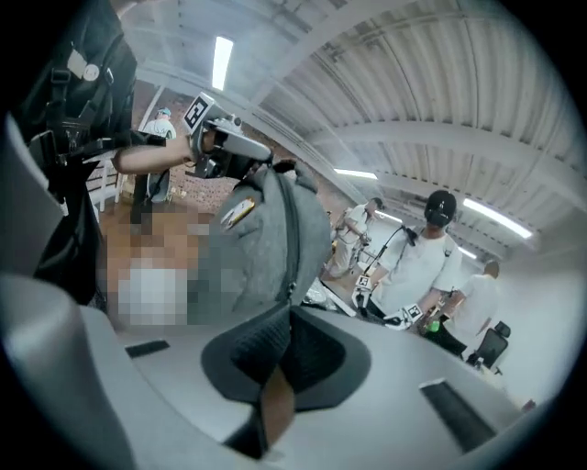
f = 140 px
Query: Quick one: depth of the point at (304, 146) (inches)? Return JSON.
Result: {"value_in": 129.5}
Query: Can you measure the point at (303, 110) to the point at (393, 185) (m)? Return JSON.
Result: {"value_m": 2.638}
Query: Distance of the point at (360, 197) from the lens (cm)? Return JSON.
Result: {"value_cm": 478.4}
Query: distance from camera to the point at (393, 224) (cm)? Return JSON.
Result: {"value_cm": 438.9}
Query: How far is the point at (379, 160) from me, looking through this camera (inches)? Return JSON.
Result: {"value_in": 102.1}
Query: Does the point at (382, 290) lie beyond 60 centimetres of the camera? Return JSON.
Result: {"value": true}
